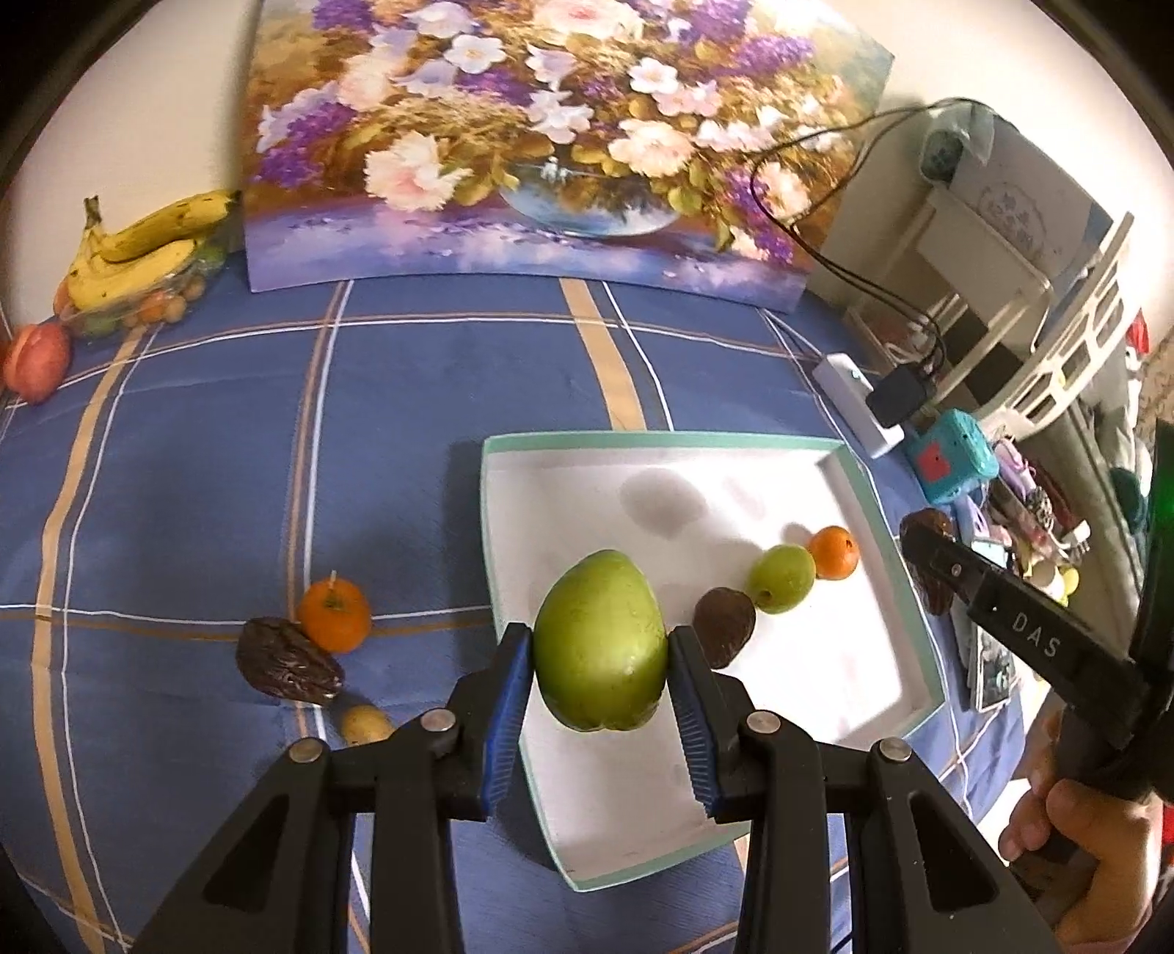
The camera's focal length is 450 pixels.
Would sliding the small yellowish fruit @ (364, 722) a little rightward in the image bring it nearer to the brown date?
yes

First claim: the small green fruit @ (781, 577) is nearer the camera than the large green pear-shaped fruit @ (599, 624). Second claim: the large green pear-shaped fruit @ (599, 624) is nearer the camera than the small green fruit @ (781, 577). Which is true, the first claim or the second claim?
the second claim

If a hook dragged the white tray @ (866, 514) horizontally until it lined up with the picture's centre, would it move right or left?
left

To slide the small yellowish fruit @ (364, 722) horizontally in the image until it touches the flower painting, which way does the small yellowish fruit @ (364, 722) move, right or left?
right

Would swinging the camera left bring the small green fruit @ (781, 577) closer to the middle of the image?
no

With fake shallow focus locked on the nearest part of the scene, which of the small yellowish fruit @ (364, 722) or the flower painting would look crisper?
the small yellowish fruit

